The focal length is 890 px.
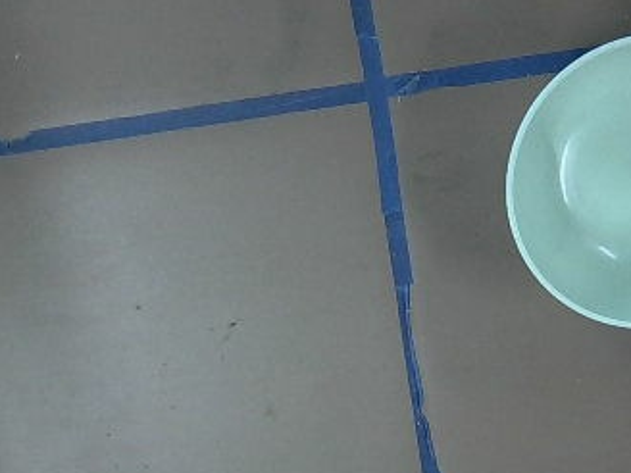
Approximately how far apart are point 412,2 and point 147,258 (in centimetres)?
18.8

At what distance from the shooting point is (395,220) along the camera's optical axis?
0.462m

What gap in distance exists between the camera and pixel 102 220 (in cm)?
47.8

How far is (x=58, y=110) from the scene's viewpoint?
469 mm

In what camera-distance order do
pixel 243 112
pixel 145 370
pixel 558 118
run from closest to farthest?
pixel 558 118 < pixel 243 112 < pixel 145 370

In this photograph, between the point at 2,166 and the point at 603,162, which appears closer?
the point at 603,162

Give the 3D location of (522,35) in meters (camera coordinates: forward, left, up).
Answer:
(0.438, -0.102, 0.099)

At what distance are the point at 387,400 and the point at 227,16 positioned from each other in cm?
21.4

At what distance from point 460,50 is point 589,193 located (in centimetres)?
9.7

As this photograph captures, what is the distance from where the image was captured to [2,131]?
474mm

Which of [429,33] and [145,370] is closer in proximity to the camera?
[429,33]

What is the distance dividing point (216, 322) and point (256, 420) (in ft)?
0.193

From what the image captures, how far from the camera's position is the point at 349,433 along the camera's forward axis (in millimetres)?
487

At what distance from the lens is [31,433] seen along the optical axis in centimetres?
50.5

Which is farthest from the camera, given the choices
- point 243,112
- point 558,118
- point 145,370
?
point 145,370

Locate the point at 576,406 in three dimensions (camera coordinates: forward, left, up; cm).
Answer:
(47.1, -14.1, -9.3)

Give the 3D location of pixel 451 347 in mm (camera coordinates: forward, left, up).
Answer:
(472, -72, -59)

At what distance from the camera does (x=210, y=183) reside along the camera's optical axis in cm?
46.8

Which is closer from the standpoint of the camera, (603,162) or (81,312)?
(603,162)

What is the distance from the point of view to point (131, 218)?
1.561 feet

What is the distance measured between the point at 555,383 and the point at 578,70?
0.173 metres

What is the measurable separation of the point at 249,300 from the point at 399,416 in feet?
0.335

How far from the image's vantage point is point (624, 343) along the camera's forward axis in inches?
18.19
